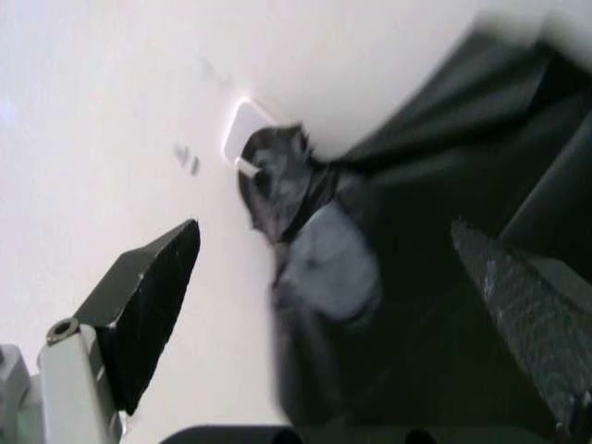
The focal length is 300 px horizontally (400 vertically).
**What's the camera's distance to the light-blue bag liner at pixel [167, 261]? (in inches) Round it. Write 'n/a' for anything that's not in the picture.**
n/a

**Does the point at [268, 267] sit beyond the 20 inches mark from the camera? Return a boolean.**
false

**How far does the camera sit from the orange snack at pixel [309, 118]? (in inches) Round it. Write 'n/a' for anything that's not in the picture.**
n/a

